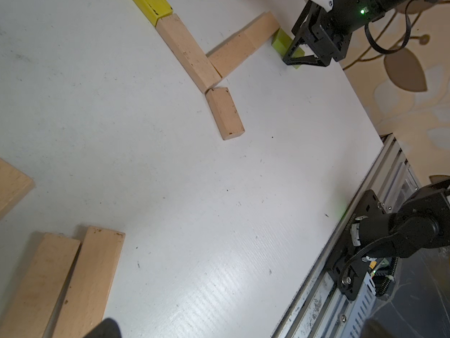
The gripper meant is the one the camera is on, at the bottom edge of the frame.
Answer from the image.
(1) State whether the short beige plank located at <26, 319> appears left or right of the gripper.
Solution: Left.
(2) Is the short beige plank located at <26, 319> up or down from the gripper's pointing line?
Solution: Down.
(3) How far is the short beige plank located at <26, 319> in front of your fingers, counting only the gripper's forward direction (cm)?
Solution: 4.9 cm.
